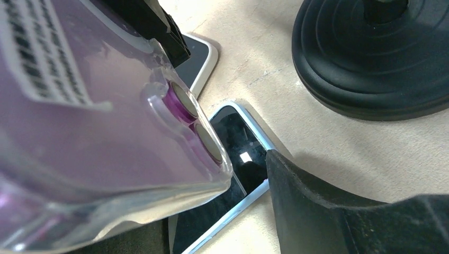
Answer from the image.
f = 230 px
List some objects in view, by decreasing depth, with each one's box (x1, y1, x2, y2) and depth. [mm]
- white smartphone: [175, 34, 218, 98], 216 mm
- white smartphone: [168, 102, 275, 254], 169 mm
- black round base stand: [292, 0, 449, 121], 127 mm

